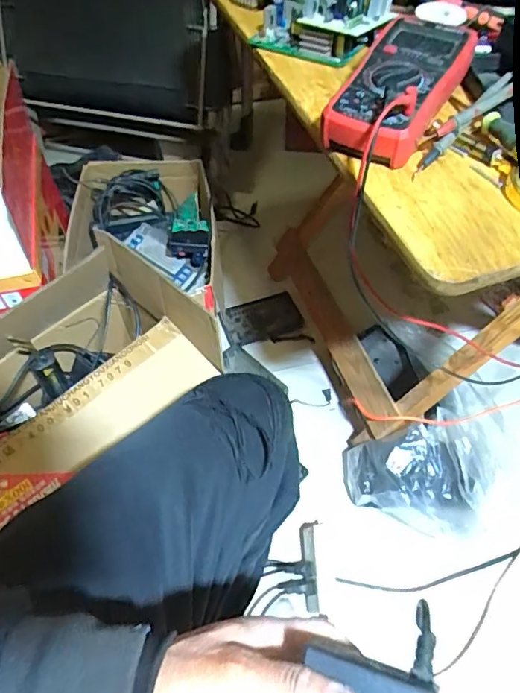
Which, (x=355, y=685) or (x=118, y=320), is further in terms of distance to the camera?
(x=118, y=320)

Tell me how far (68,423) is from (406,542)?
21.66 inches

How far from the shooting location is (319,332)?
0.997m

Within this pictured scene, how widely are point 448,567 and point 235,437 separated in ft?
1.655

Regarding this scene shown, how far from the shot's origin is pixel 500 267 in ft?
1.268

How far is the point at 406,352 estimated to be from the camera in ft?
3.110

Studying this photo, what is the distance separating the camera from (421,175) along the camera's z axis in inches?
17.74

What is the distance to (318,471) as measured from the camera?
88.9 cm

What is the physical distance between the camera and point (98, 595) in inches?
14.49

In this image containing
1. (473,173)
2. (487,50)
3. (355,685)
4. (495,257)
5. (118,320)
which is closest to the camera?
(355,685)

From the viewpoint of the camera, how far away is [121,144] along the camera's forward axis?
4.113 ft

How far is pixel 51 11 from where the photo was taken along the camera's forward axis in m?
1.021

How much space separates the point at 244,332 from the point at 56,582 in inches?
27.66

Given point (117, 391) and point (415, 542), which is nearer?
point (117, 391)

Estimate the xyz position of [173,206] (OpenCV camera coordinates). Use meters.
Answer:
(-0.195, -0.315, 1.142)

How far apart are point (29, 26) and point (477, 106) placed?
999mm

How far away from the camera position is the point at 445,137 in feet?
1.476

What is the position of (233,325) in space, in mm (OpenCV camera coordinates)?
(-54, -43, 1041)

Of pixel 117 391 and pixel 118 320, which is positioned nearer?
pixel 117 391

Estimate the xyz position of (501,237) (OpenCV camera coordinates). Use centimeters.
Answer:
(19.4, -8.8, 40.9)

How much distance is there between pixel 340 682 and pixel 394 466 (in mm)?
522

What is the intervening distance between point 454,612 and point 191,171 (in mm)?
919

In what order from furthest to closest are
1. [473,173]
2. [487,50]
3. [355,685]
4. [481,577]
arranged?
[481,577] > [487,50] > [473,173] > [355,685]
